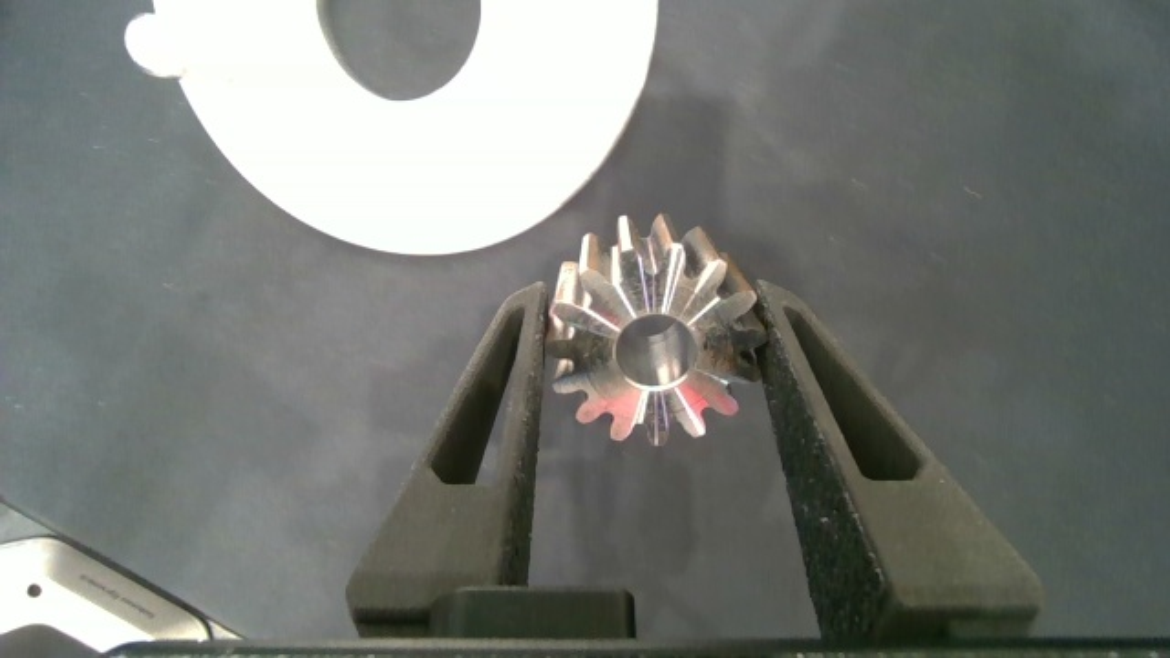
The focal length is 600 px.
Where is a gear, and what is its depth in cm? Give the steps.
Position in the image: (655, 329)
Opposite edges: (551, 315), (761, 343)
Size in the image = √((761 − 551)² + (343 − 315)²) = 212 px
Actual size ≈ 4.0 cm
Depth = focal length × actual size ÷ size in the image = 600 × 4.0 ÷ 212 = 11.3 cm
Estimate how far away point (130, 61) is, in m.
0.180
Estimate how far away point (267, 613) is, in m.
0.240
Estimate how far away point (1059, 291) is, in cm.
17.7
